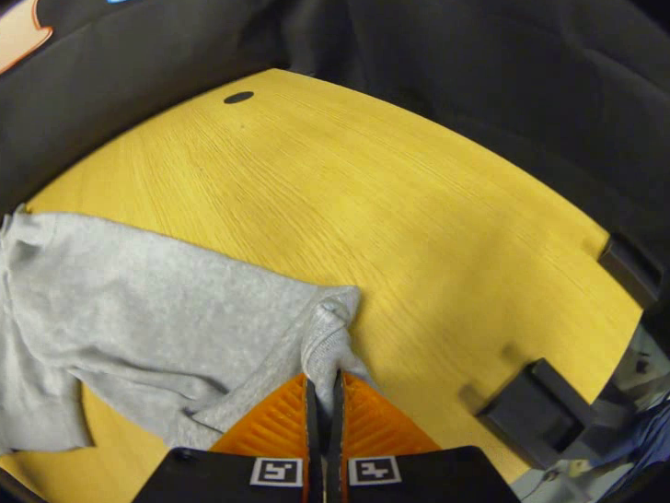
> I want the one farther from the camera, the spot at pixel (365, 254) or the spot at pixel (462, 96). Reply in plain English.
Of the spot at pixel (365, 254) and the spot at pixel (462, 96), the one sitting further away is the spot at pixel (462, 96).
> how far between the spot at pixel (444, 172) and the spot at pixel (370, 37)
Reply in plain English.
From the spot at pixel (444, 172) to the spot at pixel (370, 37) it is 58.8 centimeters.
> the camera and the spot at pixel (370, 37) more than 22 centimeters apart?
yes
> Verify: the spot at pixel (444, 172) has smaller depth from the camera than the spot at pixel (123, 361).
no
> Of the spot at pixel (168, 58) and the spot at pixel (462, 249), is the latter farther from the camera?
no
> Distance between the spot at pixel (462, 249) and the spot at pixel (168, 58) please
Reply in plain English.
The segment joining the spot at pixel (462, 249) and the spot at pixel (168, 58) has a length of 64.4 centimeters.
